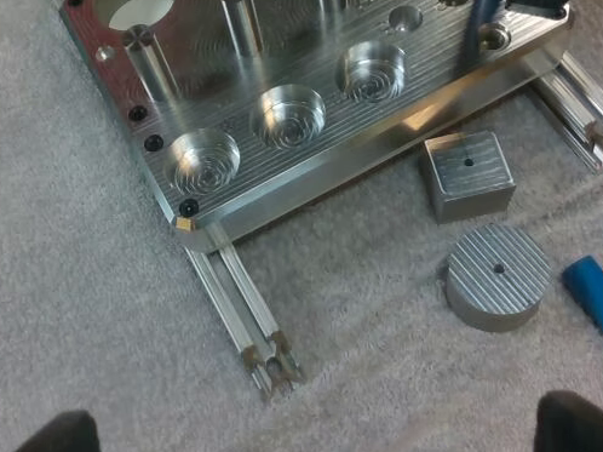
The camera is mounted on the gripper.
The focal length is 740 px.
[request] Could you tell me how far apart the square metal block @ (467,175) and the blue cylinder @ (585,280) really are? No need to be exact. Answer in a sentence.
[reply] In the real scene, the square metal block @ (467,175) and the blue cylinder @ (585,280) are separated by 3 inches, point to point.
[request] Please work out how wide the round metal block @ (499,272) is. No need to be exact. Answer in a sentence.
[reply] Edge to edge, the round metal block @ (499,272) spans 2 inches.
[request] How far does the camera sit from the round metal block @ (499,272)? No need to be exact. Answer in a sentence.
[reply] The round metal block @ (499,272) has a depth from the camera of 15 inches.
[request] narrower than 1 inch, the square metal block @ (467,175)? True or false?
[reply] false
